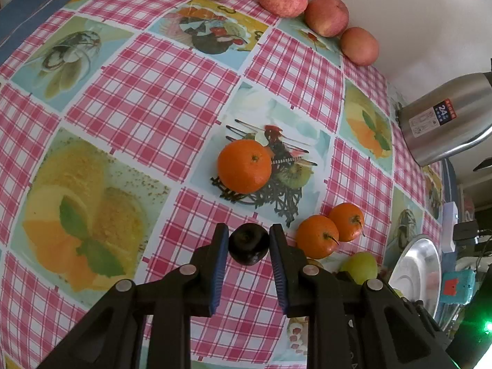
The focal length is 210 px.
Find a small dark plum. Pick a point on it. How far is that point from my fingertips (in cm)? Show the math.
Where the fingertips would meet: pixel (245, 228), depth: about 13.1 cm
Small dark plum: pixel (248, 248), depth: about 11.8 cm
Ahead = object depth - fingertip depth = 11.8 - 13.1 = -1.3 cm
Right of the fingertips: about 0.2 cm
Down from the fingertips: about 0.8 cm
Distance = sqrt(ahead^2 + right^2 + down^2) = sqrt((-1.3)^2 + 0.2^2 + 0.8^2) = 1.5 cm
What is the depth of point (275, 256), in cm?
9.6
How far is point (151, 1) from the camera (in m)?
0.187
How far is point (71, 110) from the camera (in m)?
0.131
